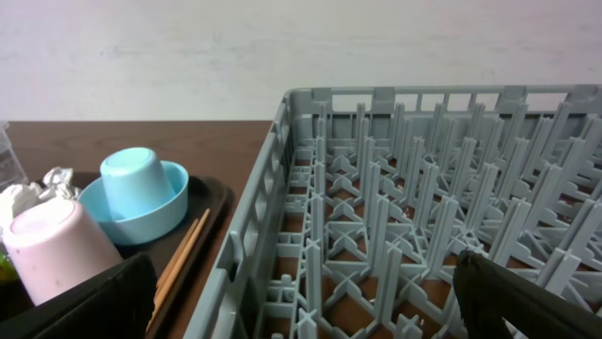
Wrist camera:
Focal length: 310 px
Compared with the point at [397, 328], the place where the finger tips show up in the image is higher.
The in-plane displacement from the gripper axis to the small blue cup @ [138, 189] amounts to 6.5 inches left and 3.0 inches down.
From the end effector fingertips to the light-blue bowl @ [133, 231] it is 11.3 inches.
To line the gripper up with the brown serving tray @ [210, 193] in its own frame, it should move 4.6 inches left and 4.9 inches down.
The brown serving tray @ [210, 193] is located 12.8 inches from the end effector's fingertips.
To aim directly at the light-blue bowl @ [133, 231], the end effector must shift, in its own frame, down.
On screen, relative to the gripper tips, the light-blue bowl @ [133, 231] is higher.
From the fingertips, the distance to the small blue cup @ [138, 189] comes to 10.6 inches.
